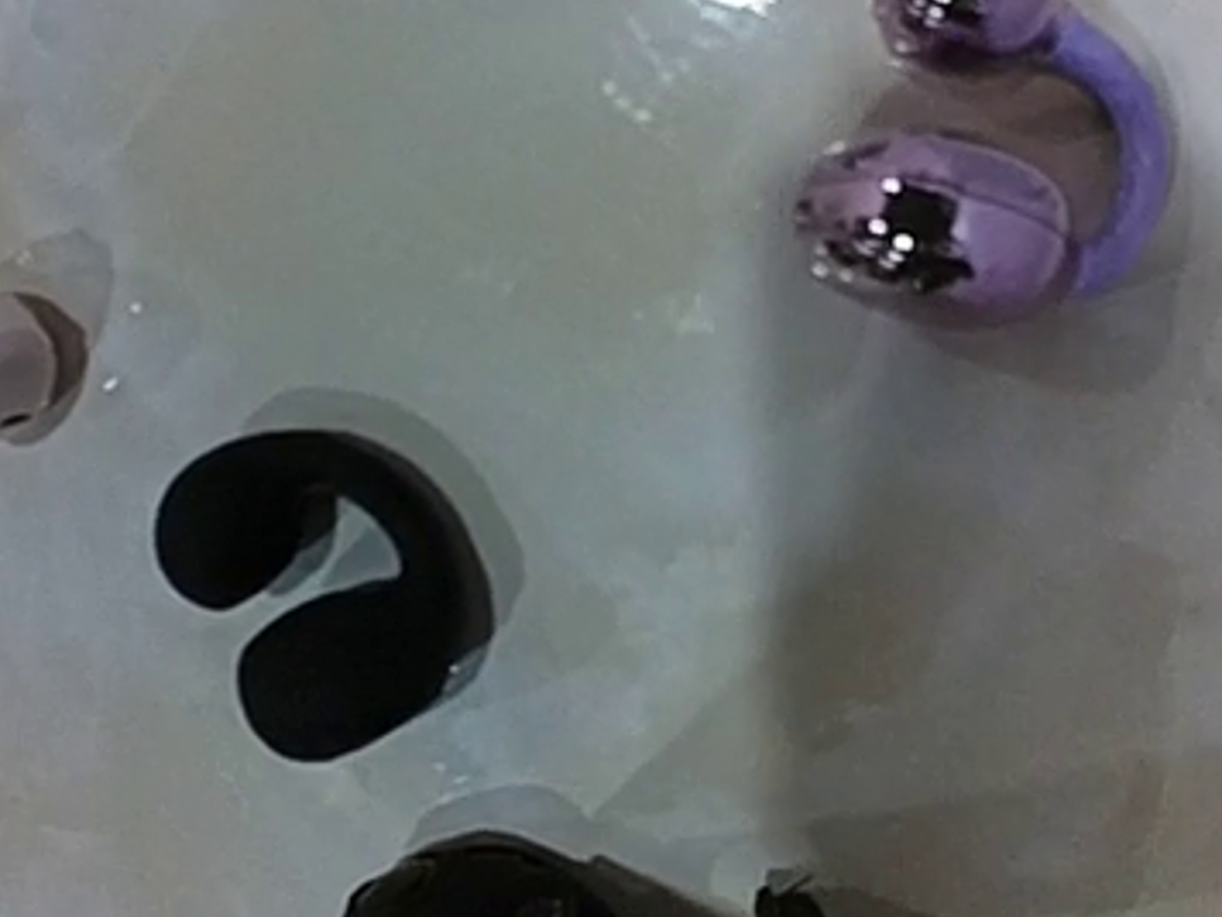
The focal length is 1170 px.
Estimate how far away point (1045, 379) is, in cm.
8.4
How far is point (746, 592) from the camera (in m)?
0.091
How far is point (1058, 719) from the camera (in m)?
0.088
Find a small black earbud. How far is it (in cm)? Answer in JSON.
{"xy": [351, 664], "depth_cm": 8.6}
